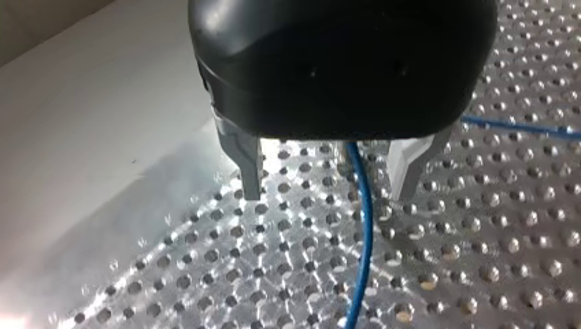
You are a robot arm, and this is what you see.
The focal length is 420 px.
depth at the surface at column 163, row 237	25.3 centimetres
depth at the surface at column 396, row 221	22.9 centimetres
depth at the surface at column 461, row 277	20.2 centimetres
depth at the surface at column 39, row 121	163.4 centimetres
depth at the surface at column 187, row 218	25.9 centimetres
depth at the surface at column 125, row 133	147.4 centimetres
